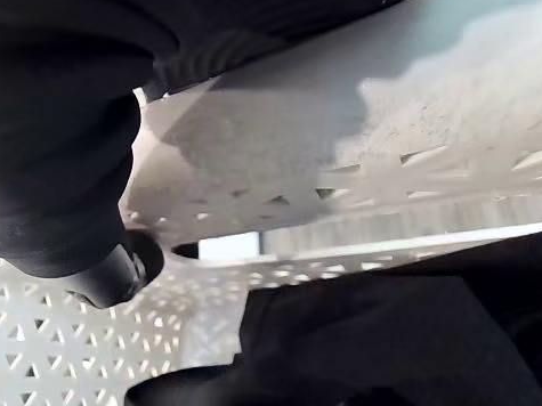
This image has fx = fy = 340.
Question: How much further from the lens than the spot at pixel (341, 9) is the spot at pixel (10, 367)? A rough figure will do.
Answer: 5 cm

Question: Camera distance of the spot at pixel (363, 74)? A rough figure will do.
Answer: 8 cm

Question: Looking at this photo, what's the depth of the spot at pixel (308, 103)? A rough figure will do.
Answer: 8 cm

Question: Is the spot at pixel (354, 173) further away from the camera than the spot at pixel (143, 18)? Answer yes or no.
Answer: yes

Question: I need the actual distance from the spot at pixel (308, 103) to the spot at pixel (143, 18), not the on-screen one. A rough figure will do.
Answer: 4 cm

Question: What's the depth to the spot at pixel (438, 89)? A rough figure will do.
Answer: 8 cm

